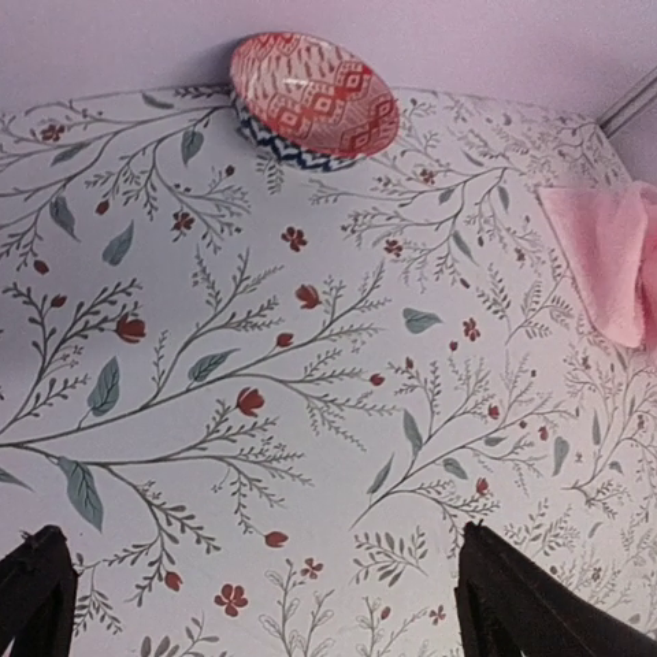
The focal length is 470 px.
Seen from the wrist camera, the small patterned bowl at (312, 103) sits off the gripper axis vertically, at 96 mm up.
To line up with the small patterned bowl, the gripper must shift right.
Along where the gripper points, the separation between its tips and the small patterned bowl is 297 mm.
